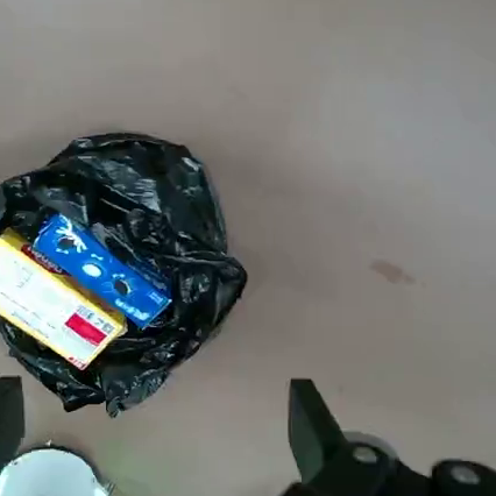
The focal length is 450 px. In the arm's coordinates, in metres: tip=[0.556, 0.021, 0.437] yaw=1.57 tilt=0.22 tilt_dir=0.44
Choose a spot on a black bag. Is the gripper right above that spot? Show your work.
Black bag: pixel (137, 189)
Where the gripper would land: (148, 182)
Offset right in the image ≈ -0.012 m
Offset up in the image ≈ -0.007 m
Image right, in the arm's axes = (cos(yaw), sin(yaw)) = (cos(1.57), sin(1.57)) = (0.001, 1.000)
Image up, in the arm's axes = (-sin(yaw), cos(yaw)) = (-1.000, 0.001)
Move = offset right × image right + offset up × image up = -0.012 × (0.001, 1.000) + (-0.007) × (-1.000, 0.001) = (0.007, -0.012) m
Target = tip + move = (0.556, 0.021) + (0.007, -0.012) = (0.563, 0.009) m
Length of the move = √(0.007² + (-0.012)²) = 0.014 m
Lined up (within 0.02 m)? 0.014 < 0.02, so yes
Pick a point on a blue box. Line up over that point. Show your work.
Blue box: pixel (129, 290)
Where the gripper would land: (148, 182)
Offset right in the image ≈ -0.027 m
Offset up in the image ≈ -0.144 m
Image right, in the arm's axes = (cos(yaw), sin(yaw)) = (cos(1.57), sin(1.57)) = (0.001, 1.000)
Image up, in the arm's axes = (-sin(yaw), cos(yaw)) = (-1.000, 0.001)
Move = offset right × image right + offset up × image up = -0.027 × (0.001, 1.000) + (-0.144) × (-1.000, 0.001) = (0.144, -0.027) m
Target = tip + move = (0.556, 0.021) + (0.144, -0.027) = (0.700, -0.006) m
Length of the move = √(0.144² + (-0.027)²) = 0.147 m
Lined up to begin with (within 0.02 m)? 0.147 ≥ 0.02, so no
